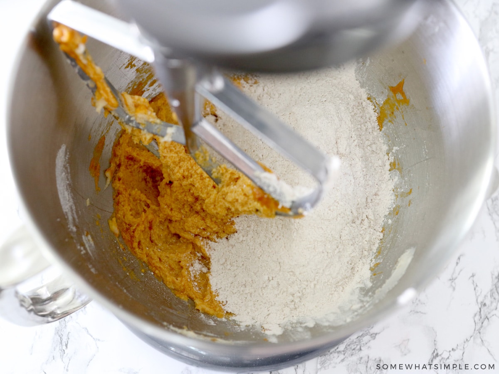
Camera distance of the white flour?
29.4 cm
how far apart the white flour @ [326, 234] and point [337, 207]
1.7 cm
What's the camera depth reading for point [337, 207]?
29.9 cm
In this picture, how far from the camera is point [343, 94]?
31.4 cm
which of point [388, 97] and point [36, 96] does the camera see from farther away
Point [388, 97]
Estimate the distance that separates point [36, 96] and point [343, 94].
16.7 cm
